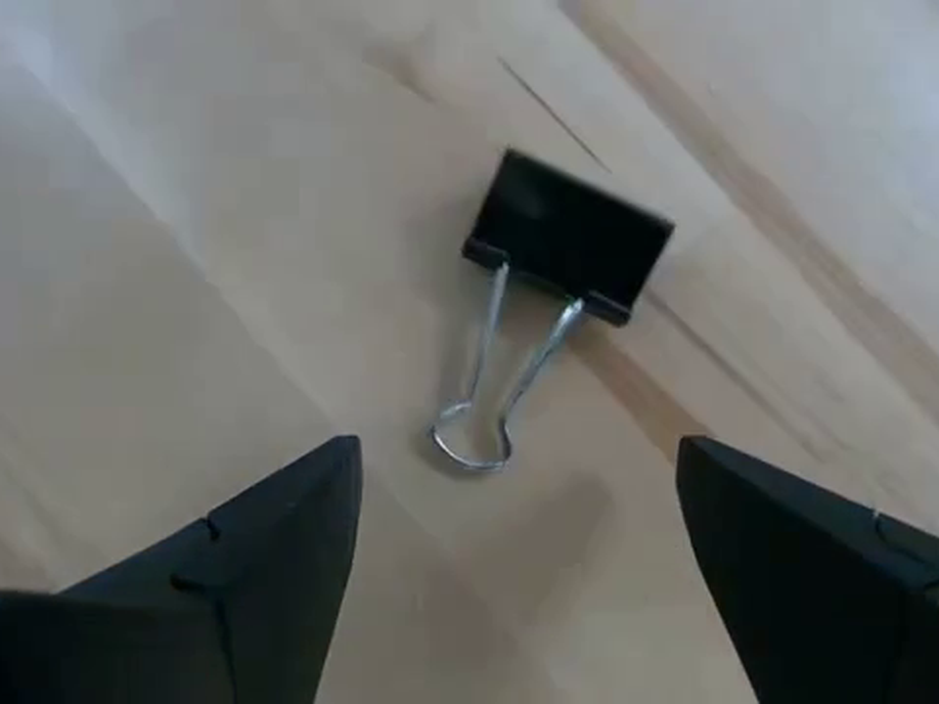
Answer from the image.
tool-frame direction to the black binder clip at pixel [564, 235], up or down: up
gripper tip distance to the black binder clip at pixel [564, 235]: 4.0 cm
